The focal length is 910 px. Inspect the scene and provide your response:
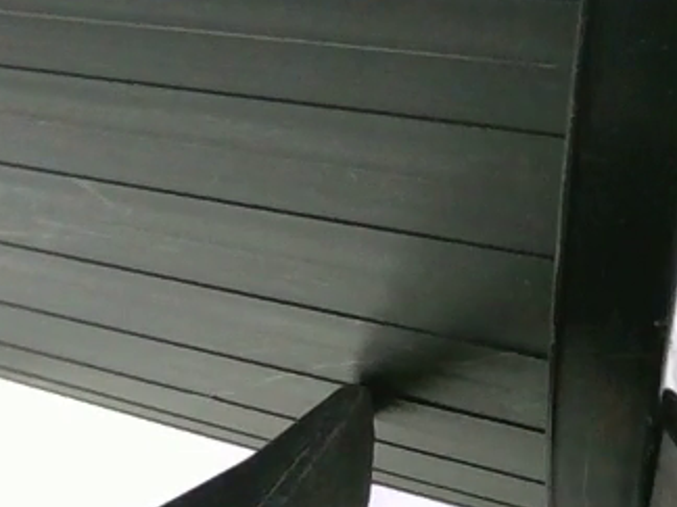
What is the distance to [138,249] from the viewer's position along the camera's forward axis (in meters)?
0.16

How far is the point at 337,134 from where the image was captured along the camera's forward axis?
135 mm

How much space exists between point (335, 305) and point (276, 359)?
19 millimetres

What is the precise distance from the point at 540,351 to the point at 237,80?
0.06 metres

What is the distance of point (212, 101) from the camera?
143mm

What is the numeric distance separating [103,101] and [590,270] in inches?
3.27

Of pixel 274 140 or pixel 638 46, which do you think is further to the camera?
pixel 274 140

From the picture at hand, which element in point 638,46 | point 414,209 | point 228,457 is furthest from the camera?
point 228,457

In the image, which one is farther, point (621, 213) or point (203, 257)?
point (203, 257)

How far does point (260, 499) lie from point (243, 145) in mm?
63

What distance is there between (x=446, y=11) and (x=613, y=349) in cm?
5.0

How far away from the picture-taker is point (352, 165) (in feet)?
0.44

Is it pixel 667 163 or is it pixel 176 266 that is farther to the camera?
pixel 176 266

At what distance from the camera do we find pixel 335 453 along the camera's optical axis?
0.380 ft

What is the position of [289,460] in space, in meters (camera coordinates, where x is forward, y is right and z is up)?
(0.109, -0.005, -0.025)

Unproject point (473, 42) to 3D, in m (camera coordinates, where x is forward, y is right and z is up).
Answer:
(0.118, 0.018, 0.028)

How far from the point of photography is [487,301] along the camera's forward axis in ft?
0.43

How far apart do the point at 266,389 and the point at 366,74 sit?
0.06 metres

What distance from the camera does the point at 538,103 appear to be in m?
0.12

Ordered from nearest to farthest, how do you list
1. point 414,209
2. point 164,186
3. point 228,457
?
point 414,209 < point 164,186 < point 228,457

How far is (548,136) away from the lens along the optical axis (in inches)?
4.65

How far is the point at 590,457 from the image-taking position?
0.410ft

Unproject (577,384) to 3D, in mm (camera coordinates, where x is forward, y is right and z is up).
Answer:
(120, 33, -18)
